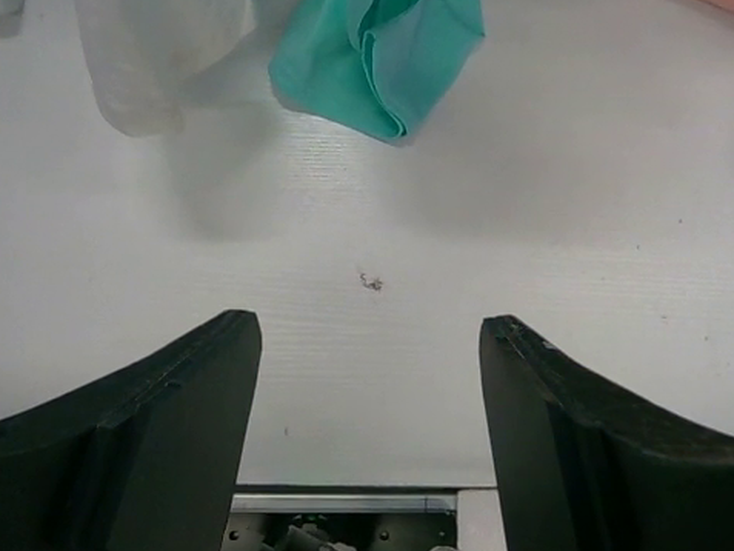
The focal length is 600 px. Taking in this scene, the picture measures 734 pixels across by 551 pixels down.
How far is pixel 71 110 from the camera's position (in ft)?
1.398

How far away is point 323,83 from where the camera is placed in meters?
0.415

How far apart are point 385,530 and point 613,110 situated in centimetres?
34.5

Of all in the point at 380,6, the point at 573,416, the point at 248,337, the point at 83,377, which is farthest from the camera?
the point at 83,377

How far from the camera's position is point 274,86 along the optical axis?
43.1 centimetres

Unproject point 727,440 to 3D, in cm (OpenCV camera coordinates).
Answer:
(4.5, 2.1, 7.4)

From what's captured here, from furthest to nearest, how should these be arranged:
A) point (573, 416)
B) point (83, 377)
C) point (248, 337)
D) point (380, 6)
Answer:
point (83, 377), point (380, 6), point (248, 337), point (573, 416)

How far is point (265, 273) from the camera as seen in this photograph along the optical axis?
0.423 meters

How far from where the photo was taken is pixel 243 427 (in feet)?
0.460

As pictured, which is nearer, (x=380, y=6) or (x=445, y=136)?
(x=380, y=6)

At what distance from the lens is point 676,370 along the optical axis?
0.428 metres

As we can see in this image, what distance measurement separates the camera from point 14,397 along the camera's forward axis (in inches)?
16.25

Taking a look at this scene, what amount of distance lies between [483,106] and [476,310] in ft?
0.489

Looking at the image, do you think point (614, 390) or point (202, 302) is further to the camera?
point (202, 302)

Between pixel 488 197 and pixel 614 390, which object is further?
pixel 488 197

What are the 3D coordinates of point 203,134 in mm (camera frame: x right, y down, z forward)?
(-116, -100, 428)

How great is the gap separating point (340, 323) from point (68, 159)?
22.3cm

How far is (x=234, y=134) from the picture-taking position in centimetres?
42.8

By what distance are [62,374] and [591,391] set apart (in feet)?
1.332

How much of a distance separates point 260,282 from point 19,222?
6.76 inches

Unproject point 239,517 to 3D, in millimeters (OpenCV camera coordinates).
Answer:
(-85, 161, 408)

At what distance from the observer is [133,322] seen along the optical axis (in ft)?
1.372

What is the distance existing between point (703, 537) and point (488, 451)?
1.268ft
